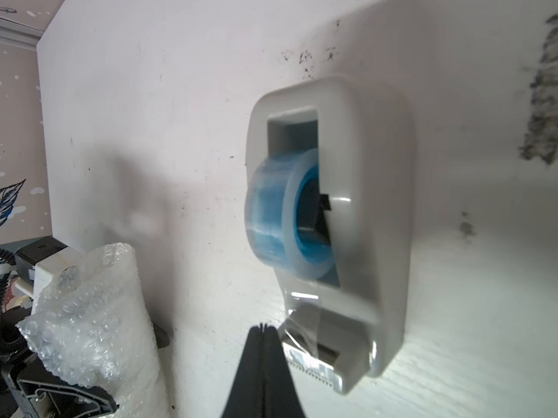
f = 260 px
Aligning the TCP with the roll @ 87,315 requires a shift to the left.
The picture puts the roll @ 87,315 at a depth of 186 mm.
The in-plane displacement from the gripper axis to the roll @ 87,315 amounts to 127 mm left and 69 mm down.
